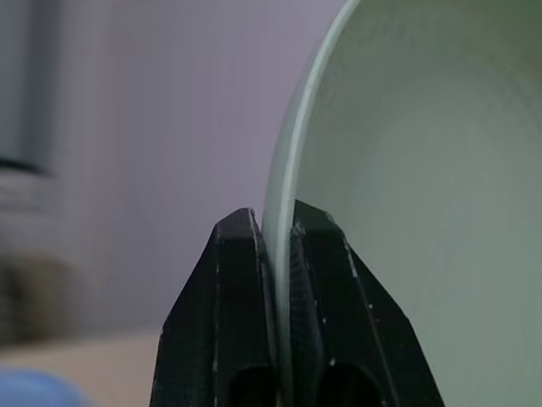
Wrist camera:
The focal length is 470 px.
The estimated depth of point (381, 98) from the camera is 12.6cm.
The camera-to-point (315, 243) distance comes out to 7.3cm.
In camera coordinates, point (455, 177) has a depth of 14.8cm.
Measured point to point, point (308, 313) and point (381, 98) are 7.6cm apart.
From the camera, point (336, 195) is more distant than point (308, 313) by 4.9cm.
